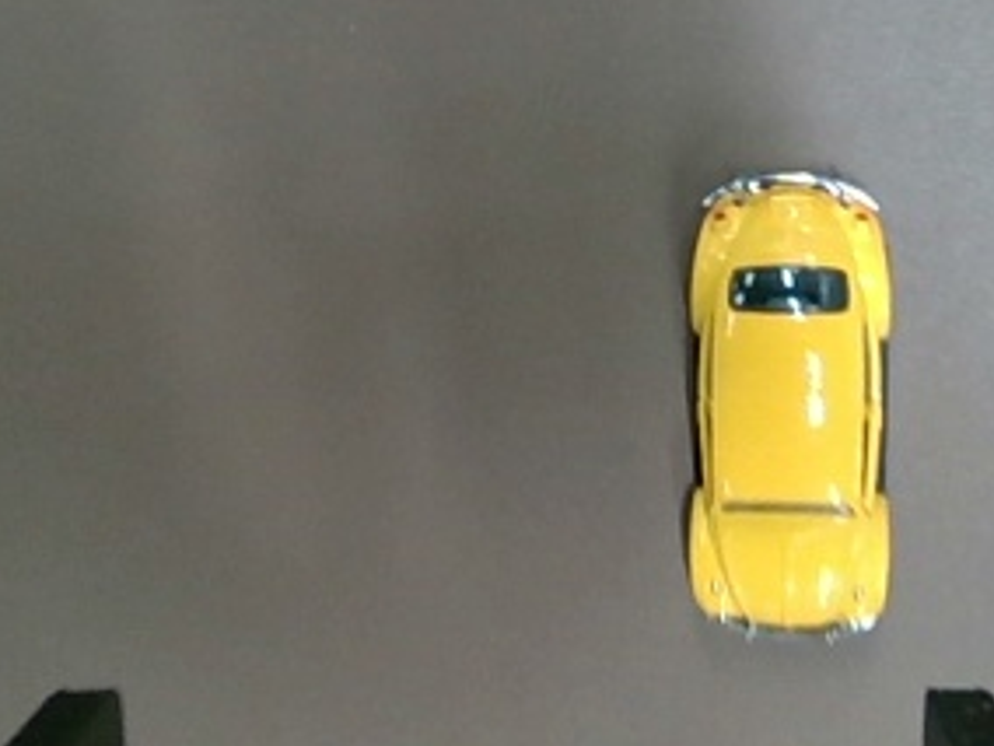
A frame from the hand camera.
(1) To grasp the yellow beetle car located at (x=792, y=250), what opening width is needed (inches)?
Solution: Maybe 1.7 in.
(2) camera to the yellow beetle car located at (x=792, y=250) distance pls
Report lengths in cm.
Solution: Roughly 30.9 cm from the viewpoint.
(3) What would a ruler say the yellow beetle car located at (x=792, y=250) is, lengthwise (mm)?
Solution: I'd guess 108 mm.
